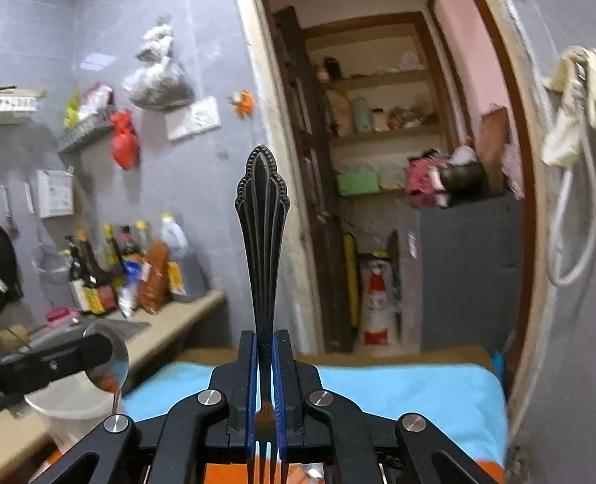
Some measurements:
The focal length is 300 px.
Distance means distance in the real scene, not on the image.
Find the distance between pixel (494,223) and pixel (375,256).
38 inches
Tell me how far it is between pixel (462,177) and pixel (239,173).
35 inches
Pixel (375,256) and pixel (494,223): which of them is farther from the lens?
Pixel (375,256)
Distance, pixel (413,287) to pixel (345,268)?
18 inches
